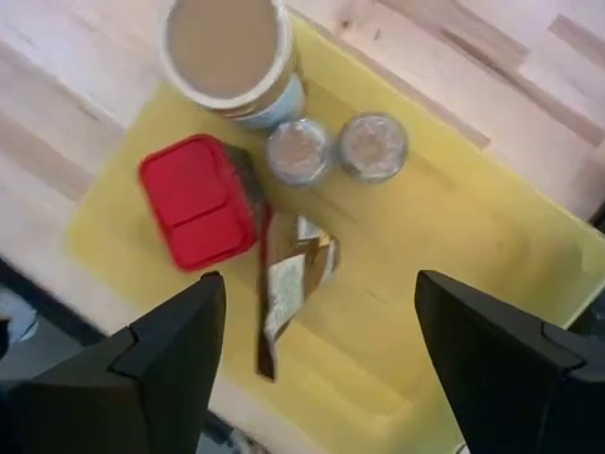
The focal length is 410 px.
<question>Any idea how far the yellow tray at (483, 252) is from the brown packet at (288, 284)? I need it in cm. Digits only.</question>
<answer>15</answer>
<question>Estimate the distance between the camera and pixel (180, 187). I need it in cm. Digits only.</question>
<answer>21</answer>
<question>How far away from the viewer does the brown packet at (288, 284) sit? I need it in cm. Digits only.</question>
<answer>21</answer>
<question>camera to the red box at (199, 201) distance pls
I need it in cm. Digits only.</question>
<answer>21</answer>
<question>What's the range from the camera to pixel (451, 179)? I need it in cm. Digits only.</question>
<answer>28</answer>
